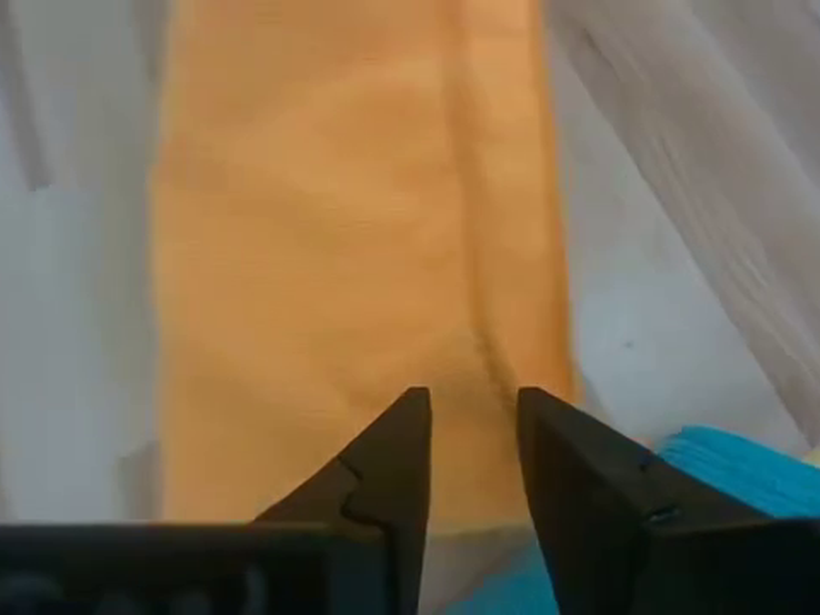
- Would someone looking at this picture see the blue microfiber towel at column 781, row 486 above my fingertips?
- No.
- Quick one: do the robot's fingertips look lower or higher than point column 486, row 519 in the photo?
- The robot's fingertips are higher in the photo.
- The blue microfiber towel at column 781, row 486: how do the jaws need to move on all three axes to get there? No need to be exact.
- It needs 72 mm to the right, 26 mm down and 8 mm forward.
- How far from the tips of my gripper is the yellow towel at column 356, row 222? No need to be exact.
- The gap is 80 mm.
